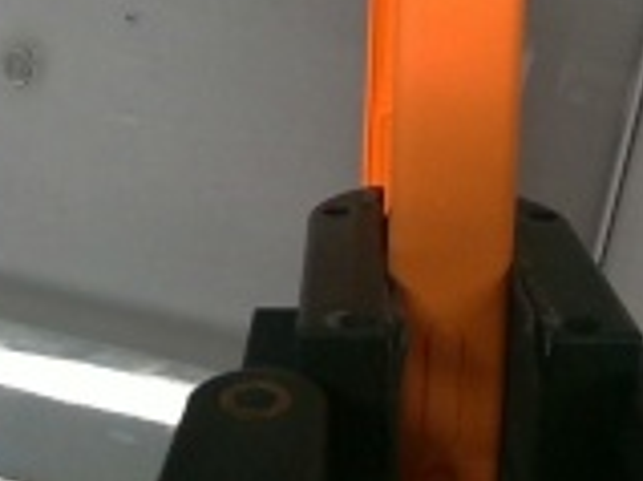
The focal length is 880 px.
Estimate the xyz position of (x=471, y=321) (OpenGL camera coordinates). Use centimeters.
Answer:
(1.4, -0.7, -8.2)

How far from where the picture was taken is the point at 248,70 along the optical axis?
16.1cm

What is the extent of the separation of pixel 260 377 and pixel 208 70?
3.92 inches

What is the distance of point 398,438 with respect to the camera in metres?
0.076

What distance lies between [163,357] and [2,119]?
0.181 ft

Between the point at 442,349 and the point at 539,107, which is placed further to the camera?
the point at 539,107

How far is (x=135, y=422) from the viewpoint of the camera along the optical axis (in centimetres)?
17.4

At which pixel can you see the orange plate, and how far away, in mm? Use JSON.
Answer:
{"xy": [454, 14], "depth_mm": 75}

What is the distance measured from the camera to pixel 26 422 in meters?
0.177

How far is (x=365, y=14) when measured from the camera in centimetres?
15.6

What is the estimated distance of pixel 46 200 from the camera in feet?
0.557

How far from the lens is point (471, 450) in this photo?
0.083m

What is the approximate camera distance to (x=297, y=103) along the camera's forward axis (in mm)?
160

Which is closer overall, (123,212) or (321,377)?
(321,377)

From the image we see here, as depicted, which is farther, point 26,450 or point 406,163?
point 26,450

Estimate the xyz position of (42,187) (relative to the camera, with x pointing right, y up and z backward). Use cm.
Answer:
(-5.3, 1.0, -16.9)

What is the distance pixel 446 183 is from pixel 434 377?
1.8 centimetres
